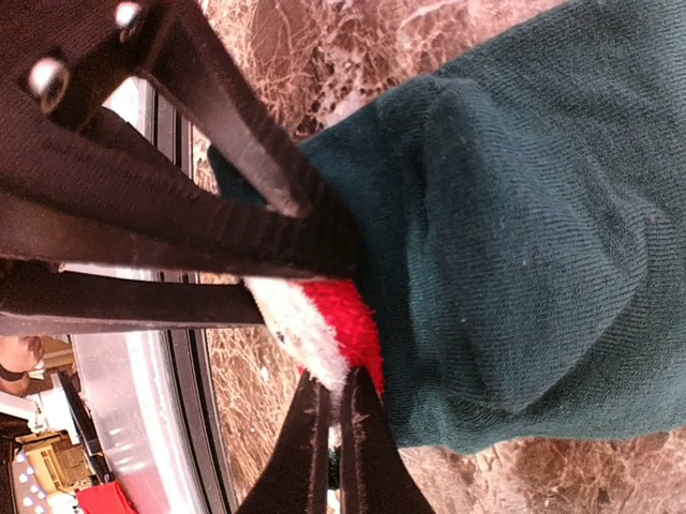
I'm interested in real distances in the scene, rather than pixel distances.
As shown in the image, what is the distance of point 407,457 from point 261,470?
85 mm

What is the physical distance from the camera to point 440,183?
0.060 m

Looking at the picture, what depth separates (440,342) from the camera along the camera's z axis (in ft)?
0.221

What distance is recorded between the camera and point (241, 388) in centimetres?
14.1

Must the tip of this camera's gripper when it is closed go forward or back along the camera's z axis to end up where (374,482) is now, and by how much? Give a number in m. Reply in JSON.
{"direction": "back", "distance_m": 0.036}

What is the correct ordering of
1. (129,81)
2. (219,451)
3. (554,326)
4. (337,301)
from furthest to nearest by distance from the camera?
(129,81), (219,451), (337,301), (554,326)

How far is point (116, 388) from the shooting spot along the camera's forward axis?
0.296 metres

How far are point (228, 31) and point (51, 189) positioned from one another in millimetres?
122

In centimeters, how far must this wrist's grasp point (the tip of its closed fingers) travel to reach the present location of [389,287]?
2.6

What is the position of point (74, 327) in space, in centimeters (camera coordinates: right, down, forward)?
(-5.4, 1.4, 6.3)

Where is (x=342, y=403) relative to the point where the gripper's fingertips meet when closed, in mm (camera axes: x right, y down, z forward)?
(1, 0, -9)

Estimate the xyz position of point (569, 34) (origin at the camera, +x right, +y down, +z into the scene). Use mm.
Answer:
(44, -41, 49)

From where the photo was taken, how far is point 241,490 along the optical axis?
0.160 metres

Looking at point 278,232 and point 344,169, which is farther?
point 344,169

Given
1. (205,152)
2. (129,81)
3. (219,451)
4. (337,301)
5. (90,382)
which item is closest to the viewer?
(337,301)

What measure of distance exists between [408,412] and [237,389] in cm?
9.0

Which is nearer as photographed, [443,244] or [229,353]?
[443,244]

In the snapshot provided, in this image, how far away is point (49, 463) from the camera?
2.905m

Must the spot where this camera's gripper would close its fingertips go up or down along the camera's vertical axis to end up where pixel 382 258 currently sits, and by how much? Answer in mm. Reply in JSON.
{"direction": "up", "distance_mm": 30}

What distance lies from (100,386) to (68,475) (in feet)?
14.724

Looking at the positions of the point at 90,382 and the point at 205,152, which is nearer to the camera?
the point at 205,152

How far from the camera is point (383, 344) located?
0.081 meters

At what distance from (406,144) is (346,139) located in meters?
0.016

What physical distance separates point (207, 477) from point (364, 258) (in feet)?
0.619

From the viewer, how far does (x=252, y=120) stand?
6.3cm

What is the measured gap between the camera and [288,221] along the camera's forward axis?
6.5cm

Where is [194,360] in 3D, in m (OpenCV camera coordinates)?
(-0.069, 0.051, 0.171)
